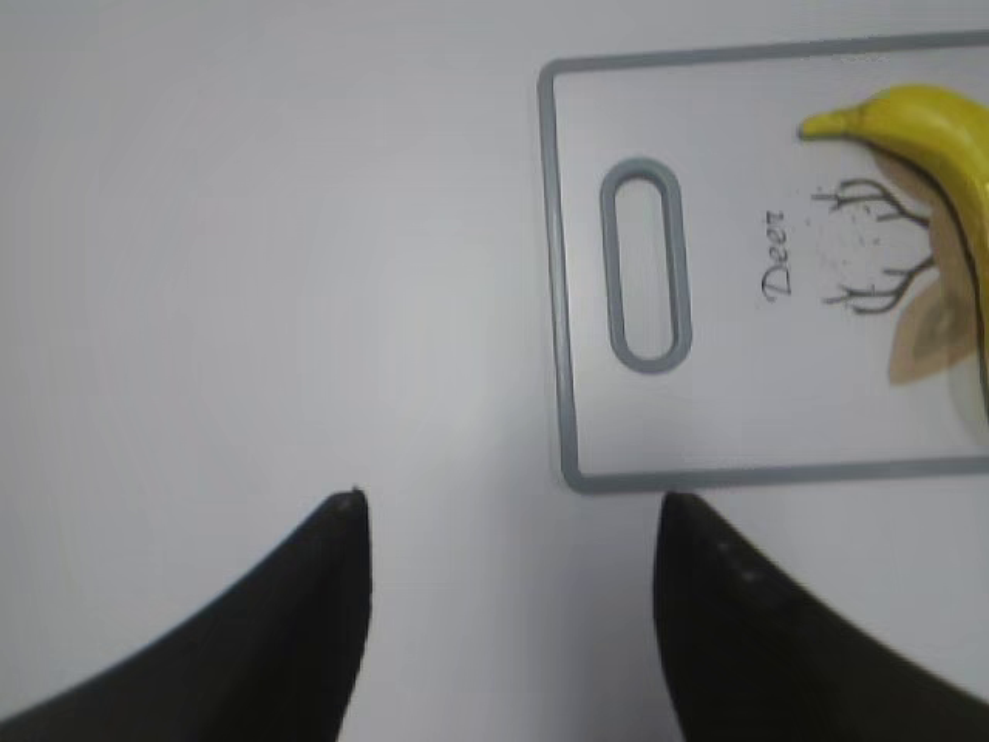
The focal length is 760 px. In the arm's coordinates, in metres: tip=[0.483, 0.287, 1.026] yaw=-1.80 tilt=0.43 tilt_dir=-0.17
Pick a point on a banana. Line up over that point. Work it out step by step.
Banana: at (924, 124)
Where the gripper would land: (518, 452)
Offset right in the picture ≈ 0.186 m
Offset up in the picture ≈ 0.154 m
Picture right, in the arm's axes = (cos(yaw), sin(yaw)) = (cos(-1.80), sin(-1.80)) = (-0.227, -0.974)
Picture up, in the arm's axes = (-sin(yaw), cos(yaw)) = (0.974, -0.227)
Move = offset right * picture right + offset up * picture up = 0.186 * (-0.227, -0.974) + 0.154 * (0.974, -0.227) = (0.108, -0.216) m
New position = tip + move = (0.483, 0.287) + (0.108, -0.216) = (0.591, 0.071) m
Distance to move = sqrt(0.108^2 + (-0.216)^2) = 0.241 m
Lined up before the move (within 0.02 m)? 0.241 >= 0.02, so no
